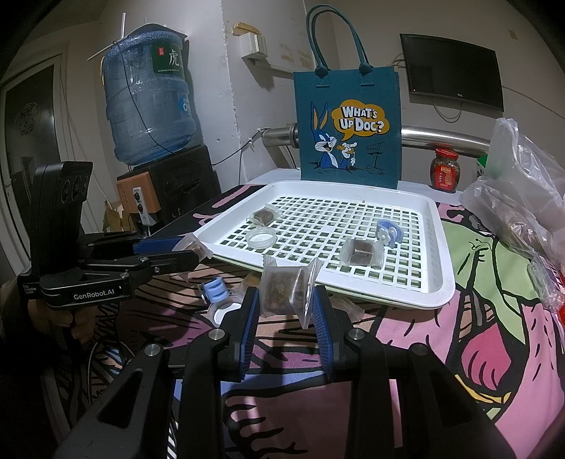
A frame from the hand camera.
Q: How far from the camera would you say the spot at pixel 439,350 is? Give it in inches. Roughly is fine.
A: 5
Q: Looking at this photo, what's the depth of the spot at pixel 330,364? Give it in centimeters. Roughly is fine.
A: 7
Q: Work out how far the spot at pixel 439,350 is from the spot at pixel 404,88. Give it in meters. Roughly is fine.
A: 1.65
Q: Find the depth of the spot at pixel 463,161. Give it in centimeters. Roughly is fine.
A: 113
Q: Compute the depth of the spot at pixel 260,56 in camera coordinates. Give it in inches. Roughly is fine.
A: 20
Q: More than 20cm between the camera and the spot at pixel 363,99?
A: Yes
